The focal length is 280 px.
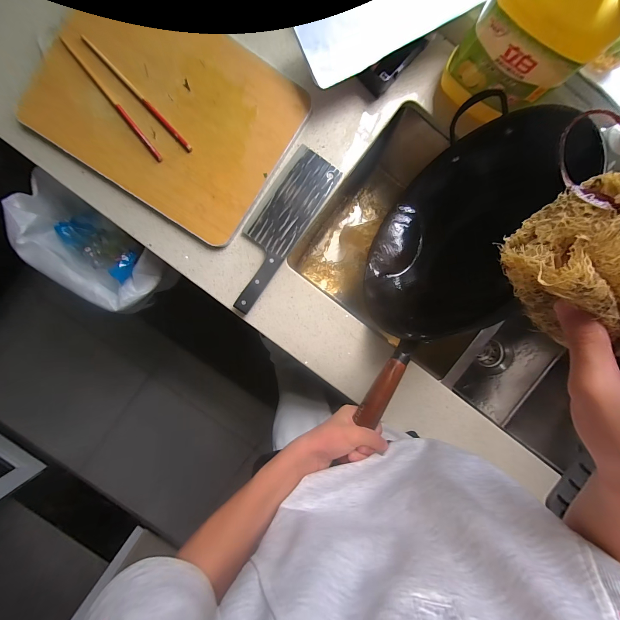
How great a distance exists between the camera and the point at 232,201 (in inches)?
18.49

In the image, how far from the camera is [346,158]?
47.9 centimetres

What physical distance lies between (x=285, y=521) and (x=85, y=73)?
702 millimetres

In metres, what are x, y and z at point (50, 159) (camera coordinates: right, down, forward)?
(-0.428, -0.248, 0.458)

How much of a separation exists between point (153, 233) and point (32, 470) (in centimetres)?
143.2

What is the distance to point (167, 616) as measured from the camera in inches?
8.28

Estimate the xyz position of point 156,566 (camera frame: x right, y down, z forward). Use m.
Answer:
(-0.136, 0.227, 0.247)

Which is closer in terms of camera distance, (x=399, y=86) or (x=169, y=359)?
(x=399, y=86)

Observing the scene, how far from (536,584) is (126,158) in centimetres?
68.1

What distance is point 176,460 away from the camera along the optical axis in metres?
1.501

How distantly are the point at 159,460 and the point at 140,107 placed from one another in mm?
1570

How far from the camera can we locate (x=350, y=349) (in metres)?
0.498

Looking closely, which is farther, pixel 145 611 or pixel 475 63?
pixel 475 63

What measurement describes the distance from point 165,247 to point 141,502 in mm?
1496

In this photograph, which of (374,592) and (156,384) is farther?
(156,384)

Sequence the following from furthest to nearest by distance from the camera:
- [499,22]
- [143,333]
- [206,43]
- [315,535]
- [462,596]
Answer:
[143,333] → [206,43] → [499,22] → [315,535] → [462,596]

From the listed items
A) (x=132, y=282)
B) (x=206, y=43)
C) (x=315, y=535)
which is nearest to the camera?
(x=315, y=535)

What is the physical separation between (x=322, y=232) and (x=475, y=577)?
574 millimetres

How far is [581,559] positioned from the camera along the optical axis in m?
0.211

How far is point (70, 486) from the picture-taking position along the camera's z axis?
1.321 m

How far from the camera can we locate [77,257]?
57.4 cm

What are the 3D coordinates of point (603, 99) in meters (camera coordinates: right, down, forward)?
(0.416, -0.299, 0.395)

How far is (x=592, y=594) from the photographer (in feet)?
0.644
